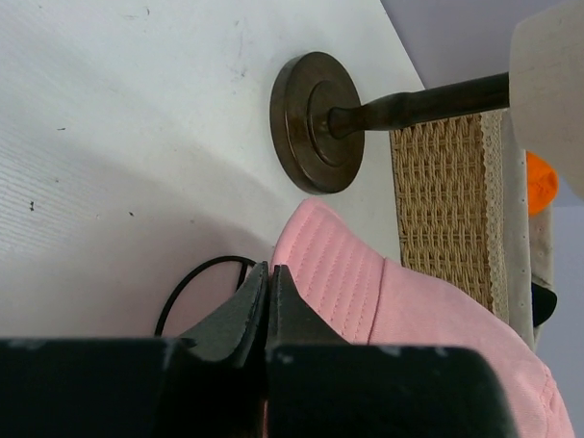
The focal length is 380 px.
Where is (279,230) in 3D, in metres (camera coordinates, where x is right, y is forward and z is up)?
(-0.013, 0.386, -0.012)

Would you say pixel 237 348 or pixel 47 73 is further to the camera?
pixel 47 73

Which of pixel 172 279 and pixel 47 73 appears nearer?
pixel 47 73

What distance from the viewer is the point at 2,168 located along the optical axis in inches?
8.13

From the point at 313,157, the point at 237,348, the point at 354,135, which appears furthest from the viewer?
the point at 354,135

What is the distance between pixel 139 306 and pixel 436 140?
44.8 cm

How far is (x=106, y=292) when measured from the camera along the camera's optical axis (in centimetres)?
25.0

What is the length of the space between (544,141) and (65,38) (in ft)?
1.085

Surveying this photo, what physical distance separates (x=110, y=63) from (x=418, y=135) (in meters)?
0.427

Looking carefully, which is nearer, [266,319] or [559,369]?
[266,319]

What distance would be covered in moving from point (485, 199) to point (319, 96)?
0.276 metres

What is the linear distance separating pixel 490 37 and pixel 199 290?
1.859 feet

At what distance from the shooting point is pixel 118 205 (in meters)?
0.257

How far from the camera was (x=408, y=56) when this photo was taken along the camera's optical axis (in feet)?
2.076

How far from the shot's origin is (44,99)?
223 millimetres

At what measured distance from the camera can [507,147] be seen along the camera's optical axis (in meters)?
0.478

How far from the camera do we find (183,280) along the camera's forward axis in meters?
0.295

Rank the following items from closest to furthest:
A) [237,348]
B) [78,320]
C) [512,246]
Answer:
[237,348]
[78,320]
[512,246]

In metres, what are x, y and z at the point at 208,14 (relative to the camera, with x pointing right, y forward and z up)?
(-0.070, 0.317, 0.171)

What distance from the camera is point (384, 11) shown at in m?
0.566

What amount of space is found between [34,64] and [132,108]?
0.202 ft

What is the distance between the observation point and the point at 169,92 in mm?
289

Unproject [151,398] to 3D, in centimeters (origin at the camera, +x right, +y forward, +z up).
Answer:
(-1.2, 3.0, -1.5)
